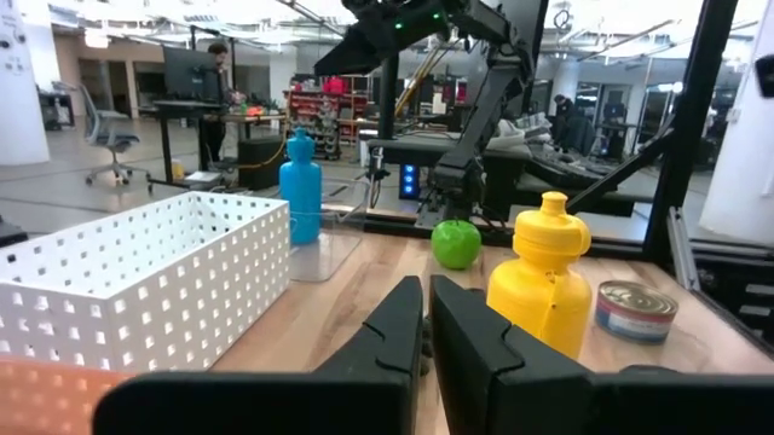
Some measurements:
Input: Splitting the image down the middle and listing items per half, on which half's list, left or right, does the yellow bottle near (538, 295) appear?
Output: Right.
Input: From the camera's point of view, which way should the gripper move to get away from the yellow bottle near (538, 295), left or right?
Output: Left.
